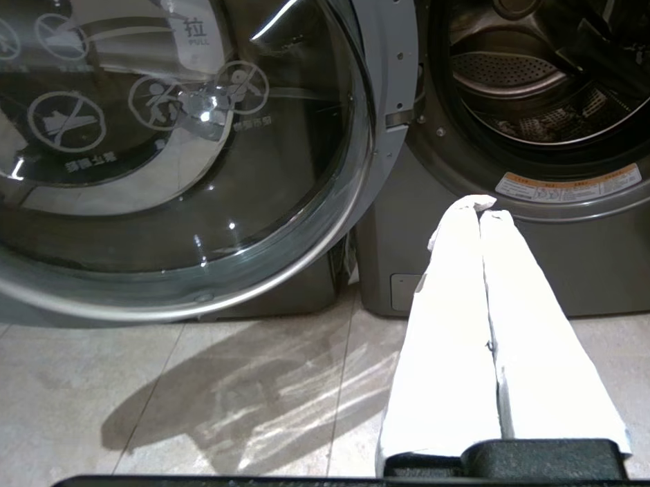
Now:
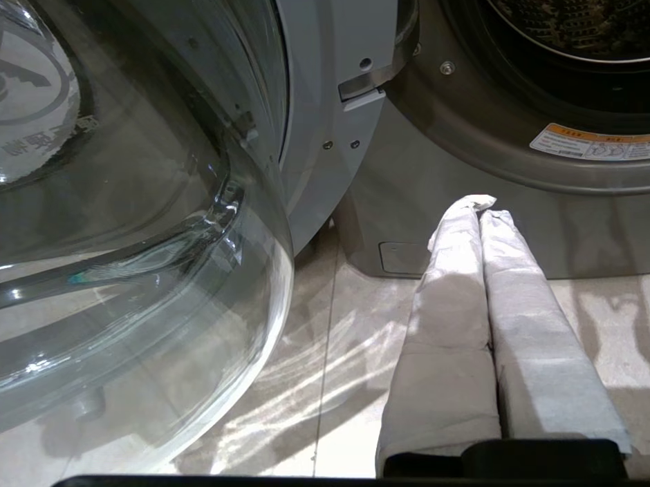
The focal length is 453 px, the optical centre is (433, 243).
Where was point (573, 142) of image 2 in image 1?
[524, 187]
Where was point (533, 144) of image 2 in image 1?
[497, 189]
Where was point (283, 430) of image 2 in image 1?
[303, 433]
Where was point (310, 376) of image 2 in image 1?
[328, 391]
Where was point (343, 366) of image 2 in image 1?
[356, 384]
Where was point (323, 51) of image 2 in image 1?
[380, 95]
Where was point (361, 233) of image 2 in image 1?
[378, 264]
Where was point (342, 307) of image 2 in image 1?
[357, 340]
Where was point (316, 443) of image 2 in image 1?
[331, 443]
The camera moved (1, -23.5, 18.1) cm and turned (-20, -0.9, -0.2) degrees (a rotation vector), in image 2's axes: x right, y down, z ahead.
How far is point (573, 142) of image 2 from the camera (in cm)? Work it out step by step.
Match in image 1: (524, 187)
Lens distortion: small
With the camera's turn undone = (524, 187) rotated by (20, 0.9, 0.2) degrees = (543, 12)
Parallax in y = 12 - 142 = -130 px
Pixels from centre = 12 - 243 = -231 px
Depth = (focal length * move down - pixels from centre * move ahead) / parallax = (453 * (-23.5) - (-231) * 18.1) / (-130) = (-10645.5 - (-4181.1)) / (-130) = -6464.4 / (-130) = 49.7 cm
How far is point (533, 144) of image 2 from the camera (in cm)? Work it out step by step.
Match in image 1: (497, 189)
Lens distortion: small
With the camera's turn undone = (497, 189) rotated by (20, 0.9, 0.2) degrees = (512, 14)
Parallax in y = 14 - 144 = -130 px
Pixels from centre = 14 - 243 = -229 px
Depth = (focal length * move down - pixels from centre * move ahead) / parallax = (453 * (-23.5) - (-229) * 18.1) / (-130) = (-10645.5 - (-4144.9)) / (-130) = -6500.6 / (-130) = 50.0 cm
